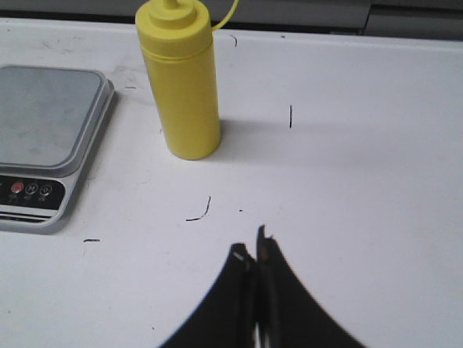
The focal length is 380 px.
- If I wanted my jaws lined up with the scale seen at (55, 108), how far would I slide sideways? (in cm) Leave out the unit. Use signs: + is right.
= -21.7
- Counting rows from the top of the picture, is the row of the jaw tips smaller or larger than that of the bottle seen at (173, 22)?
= Larger.
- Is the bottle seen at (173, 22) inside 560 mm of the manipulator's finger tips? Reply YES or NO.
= YES.
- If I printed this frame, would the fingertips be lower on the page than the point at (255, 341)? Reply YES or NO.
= NO.
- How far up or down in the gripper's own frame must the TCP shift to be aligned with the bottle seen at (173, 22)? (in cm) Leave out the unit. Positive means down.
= -6.9
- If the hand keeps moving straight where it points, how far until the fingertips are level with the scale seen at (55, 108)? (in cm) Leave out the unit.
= 32.1
